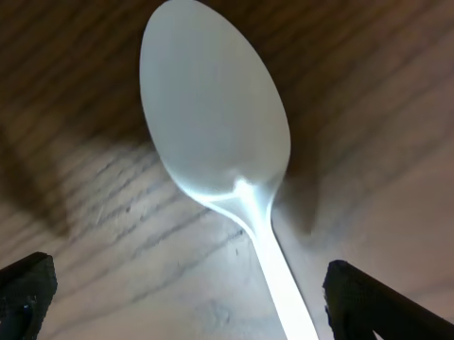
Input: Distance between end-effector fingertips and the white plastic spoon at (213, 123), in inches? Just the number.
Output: 1.9
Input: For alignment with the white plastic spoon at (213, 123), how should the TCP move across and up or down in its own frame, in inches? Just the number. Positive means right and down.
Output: 0.3, -1.9
